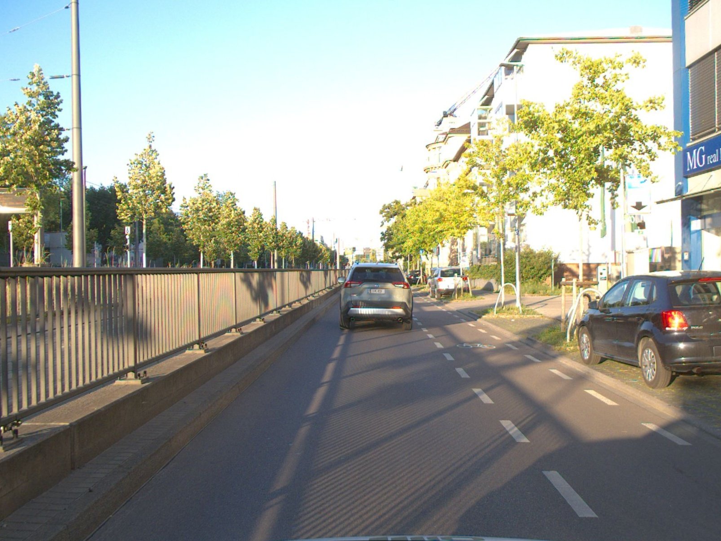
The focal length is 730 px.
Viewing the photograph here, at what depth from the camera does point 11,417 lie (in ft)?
14.4

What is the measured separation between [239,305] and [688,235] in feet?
44.8

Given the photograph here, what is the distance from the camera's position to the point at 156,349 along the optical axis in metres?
7.41

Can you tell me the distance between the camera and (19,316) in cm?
460

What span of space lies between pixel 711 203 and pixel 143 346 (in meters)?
17.4

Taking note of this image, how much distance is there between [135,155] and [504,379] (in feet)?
77.0

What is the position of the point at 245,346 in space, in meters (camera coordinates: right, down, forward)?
(-1.78, 1.12, 11.42)

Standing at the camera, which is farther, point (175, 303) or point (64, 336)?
point (175, 303)

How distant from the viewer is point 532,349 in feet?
46.6

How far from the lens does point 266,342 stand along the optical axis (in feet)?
44.2

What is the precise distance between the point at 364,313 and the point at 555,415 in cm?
979

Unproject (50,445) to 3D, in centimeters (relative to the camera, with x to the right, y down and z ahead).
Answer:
(-191, 103, 458)

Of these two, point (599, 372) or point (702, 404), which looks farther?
point (599, 372)

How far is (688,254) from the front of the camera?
19.8 metres

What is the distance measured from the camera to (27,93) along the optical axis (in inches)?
788

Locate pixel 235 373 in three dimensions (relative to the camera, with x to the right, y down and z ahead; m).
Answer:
(-1.62, 1.28, 9.55)

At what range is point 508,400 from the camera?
28.2 ft

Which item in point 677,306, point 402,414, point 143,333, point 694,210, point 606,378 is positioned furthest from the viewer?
point 694,210

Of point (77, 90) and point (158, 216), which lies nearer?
point (77, 90)

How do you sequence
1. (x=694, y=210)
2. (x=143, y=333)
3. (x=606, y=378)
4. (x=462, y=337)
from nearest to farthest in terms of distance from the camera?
(x=143, y=333) → (x=606, y=378) → (x=462, y=337) → (x=694, y=210)

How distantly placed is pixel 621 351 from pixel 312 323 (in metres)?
10.2

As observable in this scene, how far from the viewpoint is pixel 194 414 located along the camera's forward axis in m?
6.90

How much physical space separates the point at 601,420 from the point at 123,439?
15.4 feet
